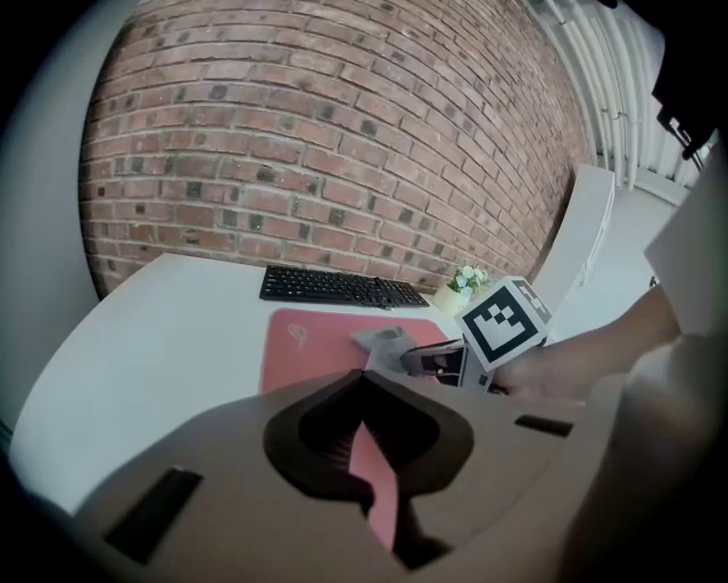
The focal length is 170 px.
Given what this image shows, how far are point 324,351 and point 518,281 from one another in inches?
10.30

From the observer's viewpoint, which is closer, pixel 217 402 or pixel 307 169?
pixel 217 402

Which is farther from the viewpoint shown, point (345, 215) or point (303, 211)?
point (345, 215)

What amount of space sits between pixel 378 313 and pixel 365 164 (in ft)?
1.193

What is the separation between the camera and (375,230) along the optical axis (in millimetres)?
465

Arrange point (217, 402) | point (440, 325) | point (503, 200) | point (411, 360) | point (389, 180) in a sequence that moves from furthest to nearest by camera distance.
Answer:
point (503, 200)
point (440, 325)
point (389, 180)
point (411, 360)
point (217, 402)

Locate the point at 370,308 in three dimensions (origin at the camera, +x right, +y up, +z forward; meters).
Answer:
(0.022, -0.047, 0.409)

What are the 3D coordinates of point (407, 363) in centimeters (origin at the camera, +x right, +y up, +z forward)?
(6.7, -10.9, 22.9)

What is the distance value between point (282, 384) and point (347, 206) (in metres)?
0.401

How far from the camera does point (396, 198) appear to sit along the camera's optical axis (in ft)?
1.415

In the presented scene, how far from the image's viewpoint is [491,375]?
0.399ft

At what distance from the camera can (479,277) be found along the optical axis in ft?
1.455

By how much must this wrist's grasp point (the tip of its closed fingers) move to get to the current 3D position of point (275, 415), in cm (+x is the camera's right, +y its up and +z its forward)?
(-4.2, 0.3, -5.5)

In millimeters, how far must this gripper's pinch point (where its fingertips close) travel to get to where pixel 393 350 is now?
145

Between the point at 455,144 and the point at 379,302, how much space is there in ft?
1.703

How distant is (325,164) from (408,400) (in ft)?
1.455

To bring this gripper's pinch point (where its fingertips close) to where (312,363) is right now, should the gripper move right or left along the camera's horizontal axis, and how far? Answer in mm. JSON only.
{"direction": "left", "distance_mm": 77}

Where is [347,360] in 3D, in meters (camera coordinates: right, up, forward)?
(-0.021, -0.112, 0.253)

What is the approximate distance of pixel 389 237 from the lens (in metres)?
0.488

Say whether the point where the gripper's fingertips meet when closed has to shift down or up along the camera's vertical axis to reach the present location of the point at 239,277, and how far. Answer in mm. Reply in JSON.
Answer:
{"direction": "up", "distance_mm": 78}

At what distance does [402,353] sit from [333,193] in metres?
0.378

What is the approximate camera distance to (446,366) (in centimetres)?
17.5

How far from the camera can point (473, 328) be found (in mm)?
141

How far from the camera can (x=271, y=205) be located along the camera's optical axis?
0.351 metres

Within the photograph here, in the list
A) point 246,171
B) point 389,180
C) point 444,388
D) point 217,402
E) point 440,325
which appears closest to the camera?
point 444,388

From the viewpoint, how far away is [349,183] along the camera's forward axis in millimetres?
380

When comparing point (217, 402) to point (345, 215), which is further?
point (345, 215)
